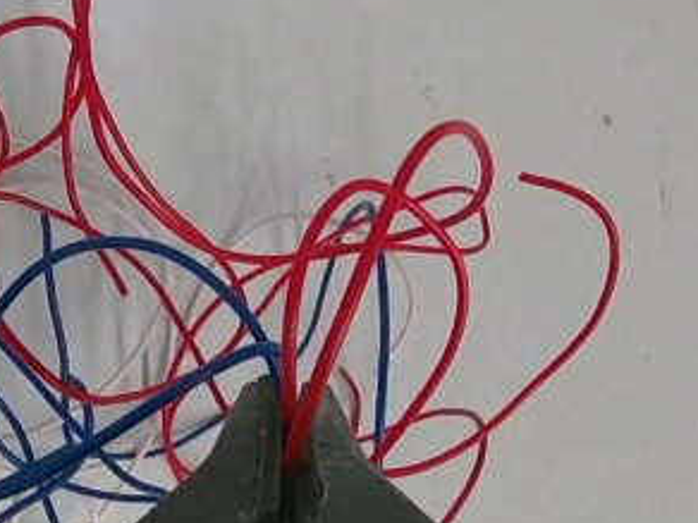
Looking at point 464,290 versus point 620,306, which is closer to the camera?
point 464,290

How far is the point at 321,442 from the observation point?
0.111 meters

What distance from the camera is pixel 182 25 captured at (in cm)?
23.8

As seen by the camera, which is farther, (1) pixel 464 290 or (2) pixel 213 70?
(1) pixel 464 290

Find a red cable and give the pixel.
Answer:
(340,318)

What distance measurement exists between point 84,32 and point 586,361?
0.640 feet

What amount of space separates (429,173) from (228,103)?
67 millimetres

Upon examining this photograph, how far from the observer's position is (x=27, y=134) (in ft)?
0.728

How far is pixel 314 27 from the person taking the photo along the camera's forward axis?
25.6 cm

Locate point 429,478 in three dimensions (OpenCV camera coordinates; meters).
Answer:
(0.025, 0.069, 0.291)

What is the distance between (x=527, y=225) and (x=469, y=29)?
0.211ft

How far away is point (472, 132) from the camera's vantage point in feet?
0.932

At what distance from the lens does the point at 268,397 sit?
0.430 feet

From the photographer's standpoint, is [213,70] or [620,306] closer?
[213,70]

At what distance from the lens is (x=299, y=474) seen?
0.101 meters

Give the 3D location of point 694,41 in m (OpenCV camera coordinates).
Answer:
(0.118, -0.076, 0.323)

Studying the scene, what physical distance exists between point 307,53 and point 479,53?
0.058m

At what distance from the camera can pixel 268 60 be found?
0.250m
